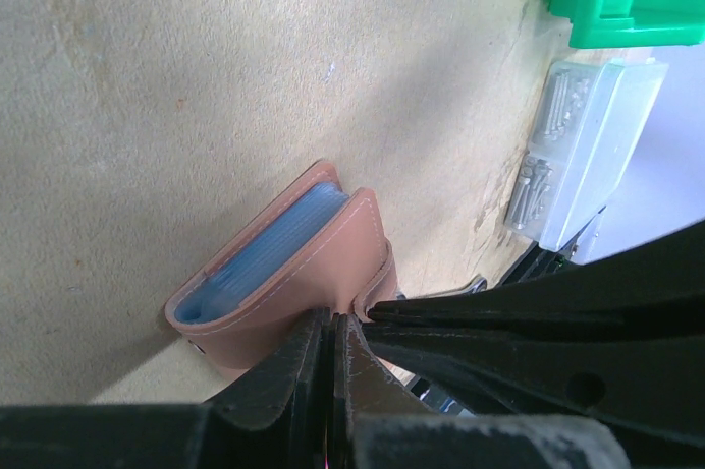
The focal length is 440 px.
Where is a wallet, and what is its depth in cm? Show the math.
Position in the image: (307, 259)
Edges: (212, 362), (378, 207)
Span in pixels = √((378 - 212)² + (362 - 207)²) = 227 px
True span ≈ 7.3 cm
Depth = focal length · true span / span in pixels = 440 · 7.3 / 227 = 14.1 cm
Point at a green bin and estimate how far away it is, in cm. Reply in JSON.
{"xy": [612, 22], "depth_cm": 22.7}
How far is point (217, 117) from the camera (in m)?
0.12
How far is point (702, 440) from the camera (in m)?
0.08
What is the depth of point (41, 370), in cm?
10.8
